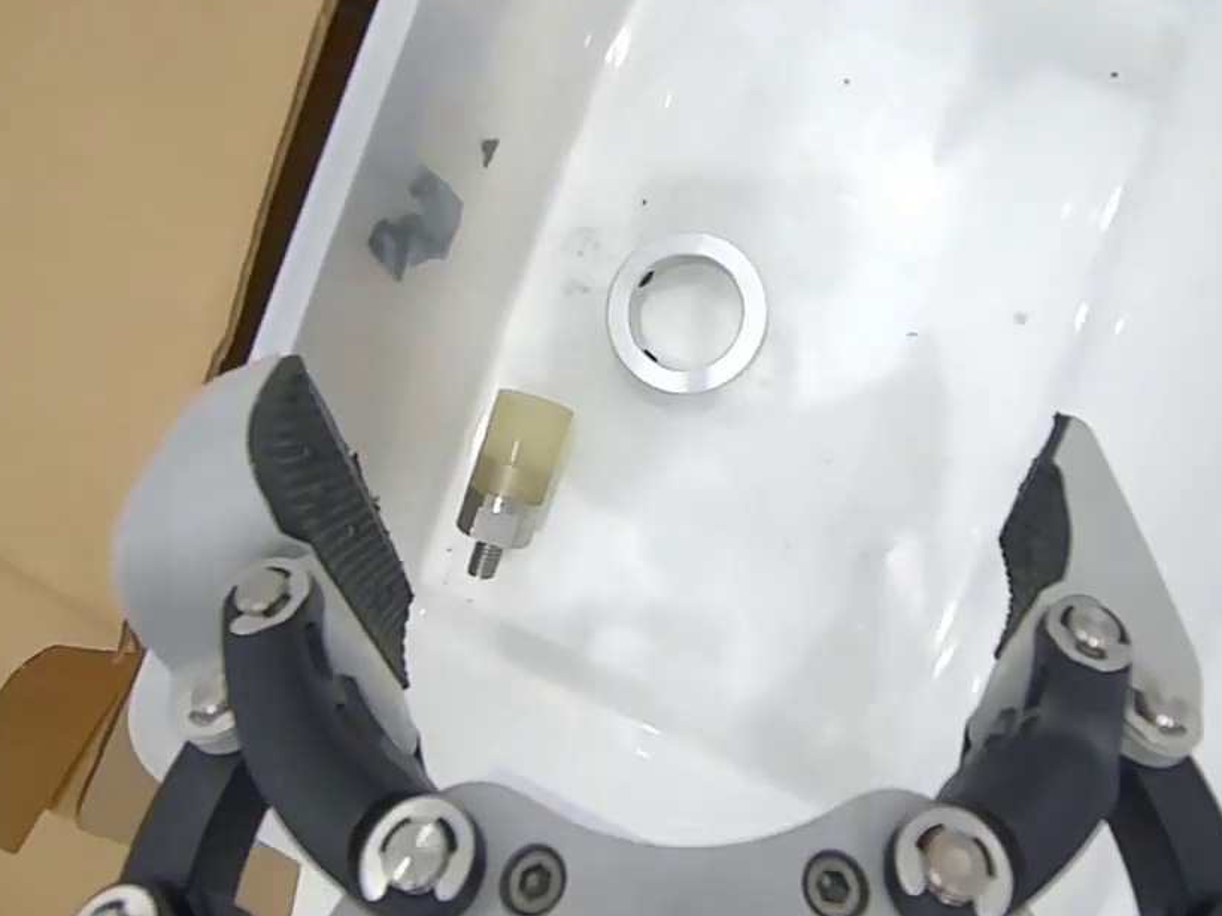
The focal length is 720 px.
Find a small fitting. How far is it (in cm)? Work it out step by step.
Position in the image: (517, 463)
Endpoints: (482, 577), (537, 397)
Size in the image = sqrt((537 - 482)**2 + (577 - 397)**2) = 188 px
Physical size ~ 5.9 cm
Distance from the camera = focal length * physical size / size in the image = 720 * 5.9 / 188 = 22.6 cm
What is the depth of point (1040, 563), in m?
0.10
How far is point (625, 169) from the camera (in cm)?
23.7
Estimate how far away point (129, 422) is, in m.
0.20
